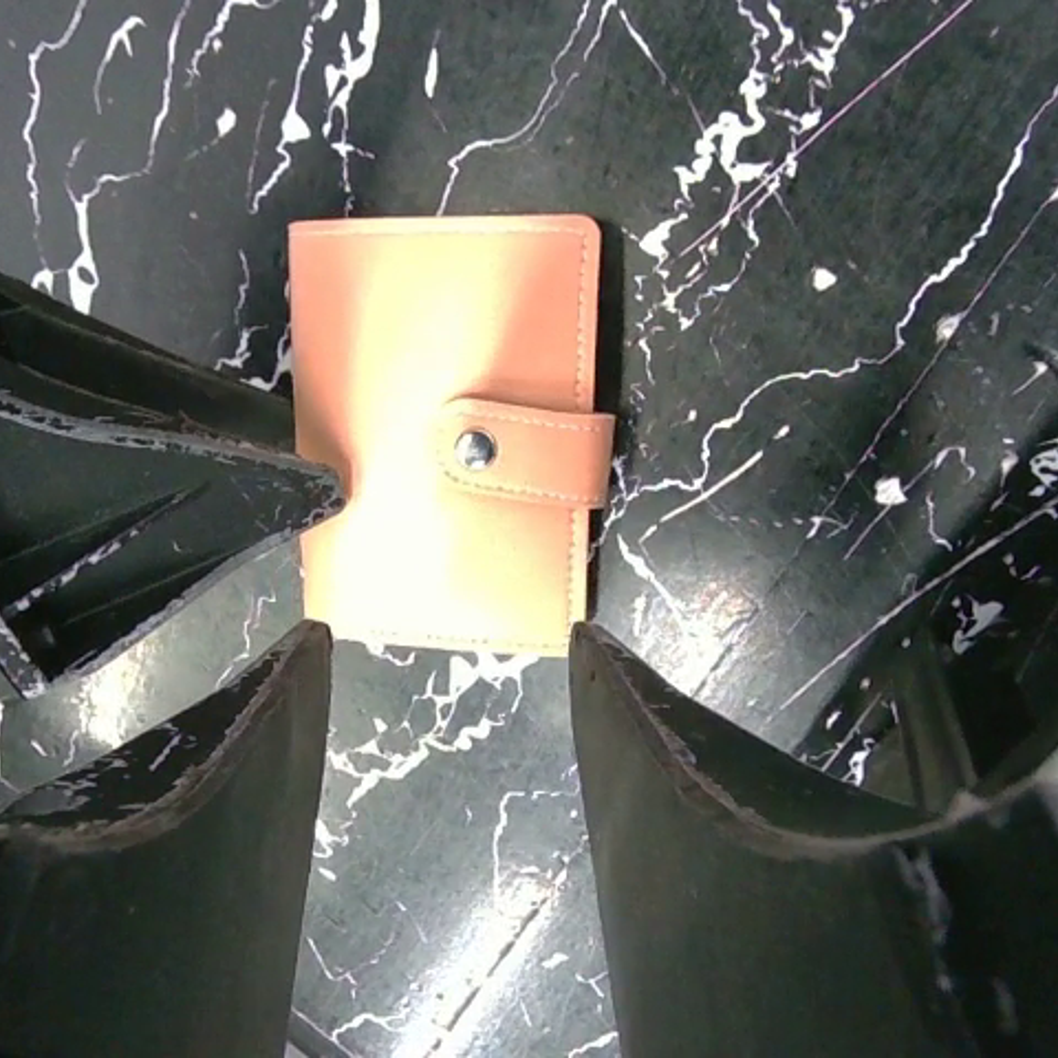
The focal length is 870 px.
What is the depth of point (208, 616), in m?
0.272
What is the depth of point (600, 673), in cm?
11.9
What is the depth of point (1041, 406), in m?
0.175
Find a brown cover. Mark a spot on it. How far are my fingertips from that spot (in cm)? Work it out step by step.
Where the fingertips would meet: at (452, 651), depth ≈ 14.9 cm
Brown cover: at (437, 329), depth ≈ 20.1 cm
Ahead = object depth - fingertip depth = 20.1 - 14.9 = 5.2 cm
Right of the fingertips ≈ -0.4 cm
Down from the fingertips ≈ -6.8 cm
Distance = √(ahead² + right² + down²) = √(5.2² + (-0.4)² + (-6.8)²) = 8.6 cm
